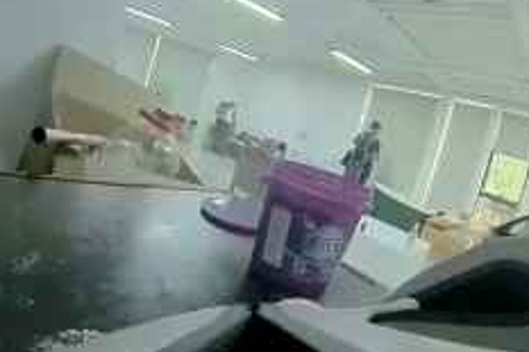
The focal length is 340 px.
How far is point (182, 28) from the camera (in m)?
5.132
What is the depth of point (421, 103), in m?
4.629
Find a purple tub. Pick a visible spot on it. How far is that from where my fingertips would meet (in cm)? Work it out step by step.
Where the fingertips would meet: at (273, 299), depth ≈ 11.0 cm
Purple tub: at (309, 225), depth ≈ 45.3 cm
Ahead = object depth − fingertip depth = 45.3 − 11.0 = 34.3 cm
Right of the fingertips ≈ 7.4 cm
Down from the fingertips ≈ 6.1 cm
Straight-line distance = √(ahead² + right² + down²) = √(34.3² + 7.4² + 6.1²) = 35.6 cm
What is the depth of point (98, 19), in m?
1.444
